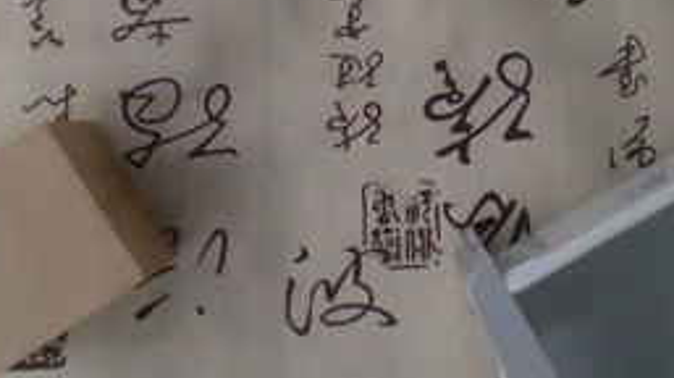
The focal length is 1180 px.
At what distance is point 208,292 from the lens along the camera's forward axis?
403 millimetres

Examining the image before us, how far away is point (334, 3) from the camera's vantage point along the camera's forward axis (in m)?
0.396

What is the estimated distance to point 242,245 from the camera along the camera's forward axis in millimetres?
402

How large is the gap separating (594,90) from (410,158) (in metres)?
0.066

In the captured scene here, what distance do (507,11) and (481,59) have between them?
1.8 centimetres

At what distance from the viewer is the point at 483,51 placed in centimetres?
39.4

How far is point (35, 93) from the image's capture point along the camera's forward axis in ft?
1.310

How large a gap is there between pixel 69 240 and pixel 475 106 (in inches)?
5.47

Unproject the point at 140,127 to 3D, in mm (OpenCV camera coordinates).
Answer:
(-66, -21, 400)

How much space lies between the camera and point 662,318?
0.403 m

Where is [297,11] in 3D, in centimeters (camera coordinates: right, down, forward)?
(-1.3, -6.0, 39.6)

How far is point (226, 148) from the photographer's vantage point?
0.399 meters

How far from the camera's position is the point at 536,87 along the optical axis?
395 mm

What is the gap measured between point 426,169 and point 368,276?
4.1 centimetres

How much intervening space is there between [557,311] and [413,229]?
0.184 ft

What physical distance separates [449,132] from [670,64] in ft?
0.257

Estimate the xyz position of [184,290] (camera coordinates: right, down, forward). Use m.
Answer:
(-0.051, 0.034, 0.403)

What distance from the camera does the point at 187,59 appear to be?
15.63 inches
